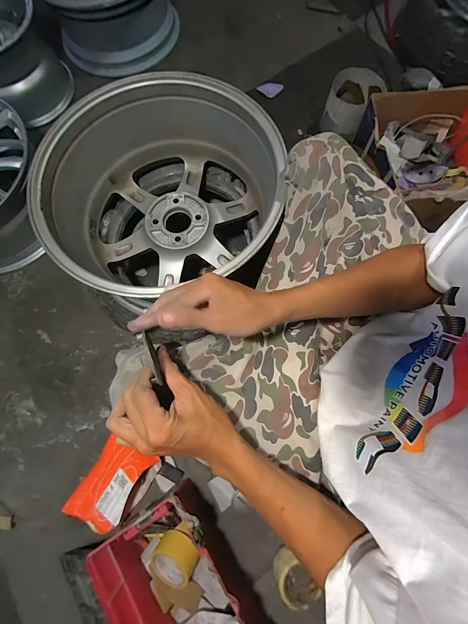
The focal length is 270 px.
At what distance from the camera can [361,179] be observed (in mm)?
405

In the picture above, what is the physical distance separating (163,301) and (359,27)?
53.61 inches

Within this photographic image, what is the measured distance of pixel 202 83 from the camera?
54.1 centimetres

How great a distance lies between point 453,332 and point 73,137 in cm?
70.6

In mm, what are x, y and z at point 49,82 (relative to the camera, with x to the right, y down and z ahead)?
(-678, -845, 1001)

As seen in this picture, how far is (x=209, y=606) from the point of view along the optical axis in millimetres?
608

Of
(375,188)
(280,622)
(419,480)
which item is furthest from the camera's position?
(280,622)

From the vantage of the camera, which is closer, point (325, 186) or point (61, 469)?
point (325, 186)

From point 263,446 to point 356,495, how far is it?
0.114 metres

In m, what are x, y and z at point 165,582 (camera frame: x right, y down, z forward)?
(-0.152, 0.602, 0.605)

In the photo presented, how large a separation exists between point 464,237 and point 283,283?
237 mm

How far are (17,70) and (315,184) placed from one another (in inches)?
46.69

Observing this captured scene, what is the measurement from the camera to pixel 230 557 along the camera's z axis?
0.660 meters

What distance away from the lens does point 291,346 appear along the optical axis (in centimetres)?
42.3

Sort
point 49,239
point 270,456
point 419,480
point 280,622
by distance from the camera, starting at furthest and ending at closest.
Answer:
point 280,622 → point 49,239 → point 270,456 → point 419,480

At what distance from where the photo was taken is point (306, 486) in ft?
1.053

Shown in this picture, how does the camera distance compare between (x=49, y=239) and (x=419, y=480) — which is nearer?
(x=419, y=480)

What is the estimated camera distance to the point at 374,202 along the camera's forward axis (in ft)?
1.333

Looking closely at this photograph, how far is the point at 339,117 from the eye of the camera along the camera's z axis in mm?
793

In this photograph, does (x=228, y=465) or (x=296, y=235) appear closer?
(x=228, y=465)

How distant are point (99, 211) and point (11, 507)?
2.513 feet

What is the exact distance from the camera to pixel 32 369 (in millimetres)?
765

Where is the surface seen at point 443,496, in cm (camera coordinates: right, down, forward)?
(15.1, 13.2, 19.6)
